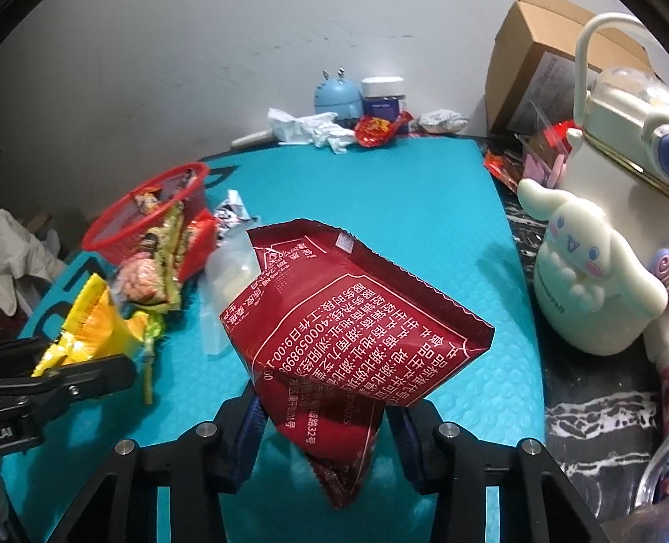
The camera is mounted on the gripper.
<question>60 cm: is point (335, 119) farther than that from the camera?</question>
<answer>Nope</answer>
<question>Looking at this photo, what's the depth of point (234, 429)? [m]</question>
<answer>Its depth is about 0.07 m.</answer>
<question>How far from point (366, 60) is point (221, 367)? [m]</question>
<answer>approx 0.51 m</answer>
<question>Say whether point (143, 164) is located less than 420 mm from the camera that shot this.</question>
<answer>Nope</answer>
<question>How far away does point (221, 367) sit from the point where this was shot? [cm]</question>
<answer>Maybe 16 cm.</answer>
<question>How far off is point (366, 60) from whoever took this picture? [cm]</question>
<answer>Looks like 40 cm.</answer>
